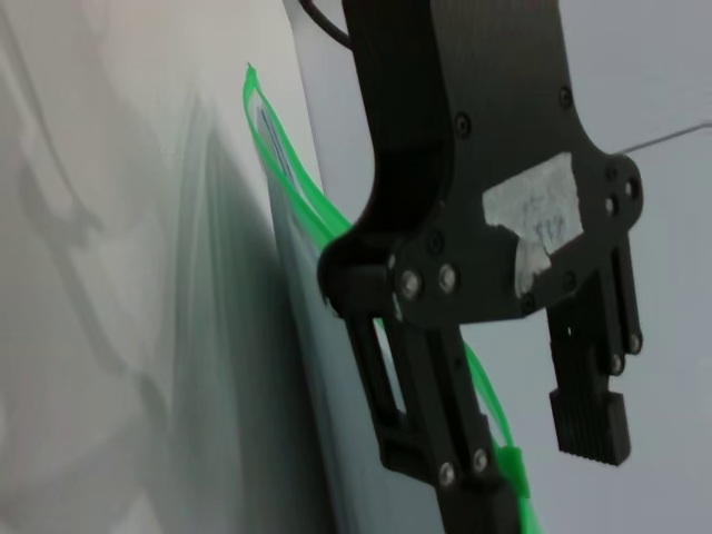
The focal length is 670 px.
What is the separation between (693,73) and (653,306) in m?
0.21

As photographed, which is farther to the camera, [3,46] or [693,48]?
[693,48]

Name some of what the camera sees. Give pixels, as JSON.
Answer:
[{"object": "zipper", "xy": [292, 167]}]

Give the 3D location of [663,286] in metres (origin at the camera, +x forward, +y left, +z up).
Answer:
(0.467, -0.206, -0.012)

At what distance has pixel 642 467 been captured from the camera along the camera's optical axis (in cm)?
41.9

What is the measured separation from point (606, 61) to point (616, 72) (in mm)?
12

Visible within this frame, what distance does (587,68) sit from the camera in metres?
0.56

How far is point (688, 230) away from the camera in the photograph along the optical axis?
48.2cm

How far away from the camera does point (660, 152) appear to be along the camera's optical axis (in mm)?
518

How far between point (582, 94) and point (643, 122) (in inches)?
2.12

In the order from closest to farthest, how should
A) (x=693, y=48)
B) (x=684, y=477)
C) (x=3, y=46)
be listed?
(x=3, y=46) → (x=684, y=477) → (x=693, y=48)

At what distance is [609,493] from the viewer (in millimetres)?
418

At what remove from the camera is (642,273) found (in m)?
0.47

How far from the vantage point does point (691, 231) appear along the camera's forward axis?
48.1 centimetres

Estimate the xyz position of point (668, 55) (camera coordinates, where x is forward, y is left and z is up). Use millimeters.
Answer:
(542, -242, 170)

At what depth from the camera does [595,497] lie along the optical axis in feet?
1.38

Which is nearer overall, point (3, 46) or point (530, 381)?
point (3, 46)

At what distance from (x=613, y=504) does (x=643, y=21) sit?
374mm
